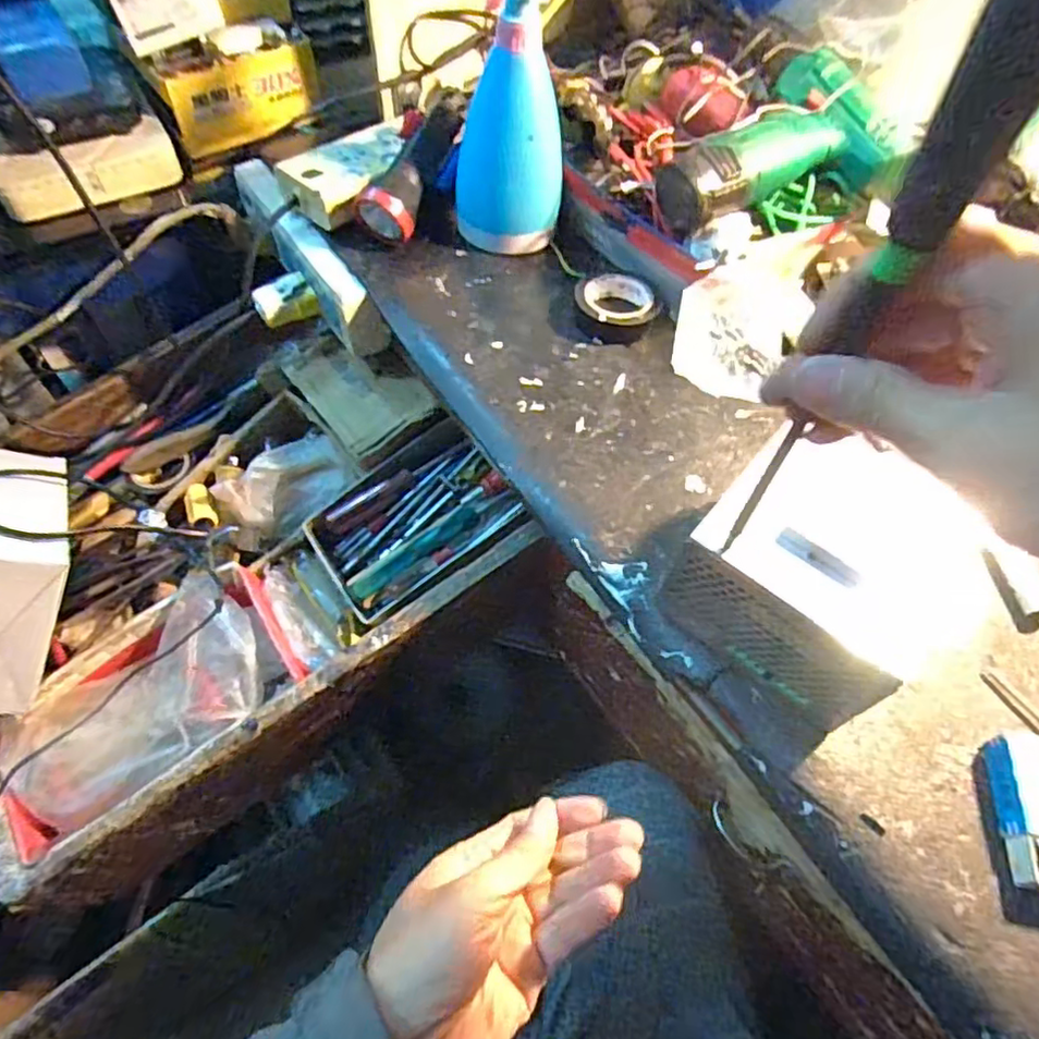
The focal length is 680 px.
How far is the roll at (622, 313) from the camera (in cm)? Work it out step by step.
Opposite edges: (575, 306), (659, 306)
Real span: about 6.3 cm
Span in pixels = 659 - 575 = 84 px
Depth = focal length * real span / span in pixels = 680 * 6.3 / 84 = 51.0 cm
